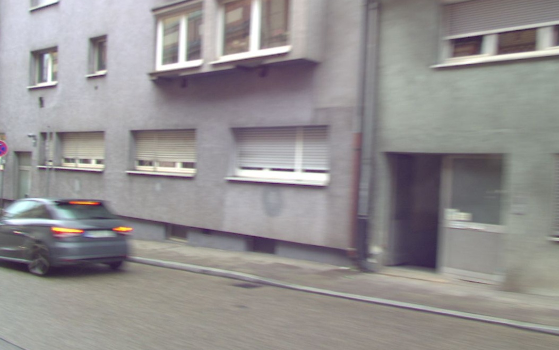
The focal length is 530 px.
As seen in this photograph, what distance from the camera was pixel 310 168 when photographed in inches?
438

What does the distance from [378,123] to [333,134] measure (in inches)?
40.2

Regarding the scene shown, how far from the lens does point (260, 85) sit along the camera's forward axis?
38.8 feet

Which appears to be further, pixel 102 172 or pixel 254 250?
pixel 102 172

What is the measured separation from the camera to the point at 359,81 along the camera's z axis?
991 centimetres

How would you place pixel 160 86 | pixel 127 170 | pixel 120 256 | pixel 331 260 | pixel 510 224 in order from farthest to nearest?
pixel 127 170 → pixel 160 86 → pixel 331 260 → pixel 120 256 → pixel 510 224

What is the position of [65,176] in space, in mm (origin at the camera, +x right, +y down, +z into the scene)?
(-7007, 53, 17346)

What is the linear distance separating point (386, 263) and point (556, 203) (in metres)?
3.23

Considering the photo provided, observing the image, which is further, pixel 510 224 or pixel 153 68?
pixel 153 68

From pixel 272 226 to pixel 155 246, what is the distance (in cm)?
292

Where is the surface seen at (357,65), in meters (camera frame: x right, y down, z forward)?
(1.49, -2.02, 10.11)

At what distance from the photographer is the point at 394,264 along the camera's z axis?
32.8ft

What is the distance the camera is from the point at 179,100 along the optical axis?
13759 mm

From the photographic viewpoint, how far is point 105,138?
52.1 ft

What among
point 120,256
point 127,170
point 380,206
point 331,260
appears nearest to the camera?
point 120,256

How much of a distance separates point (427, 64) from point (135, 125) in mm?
8874

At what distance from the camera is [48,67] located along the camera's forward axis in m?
18.6

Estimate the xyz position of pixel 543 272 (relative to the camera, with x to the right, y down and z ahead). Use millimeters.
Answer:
(3878, 1377, 7741)

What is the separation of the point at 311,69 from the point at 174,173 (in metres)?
5.21

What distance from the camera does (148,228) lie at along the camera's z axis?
929cm

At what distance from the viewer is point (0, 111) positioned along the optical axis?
2032cm

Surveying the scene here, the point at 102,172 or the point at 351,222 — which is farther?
the point at 102,172

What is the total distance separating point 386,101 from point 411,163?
1527mm
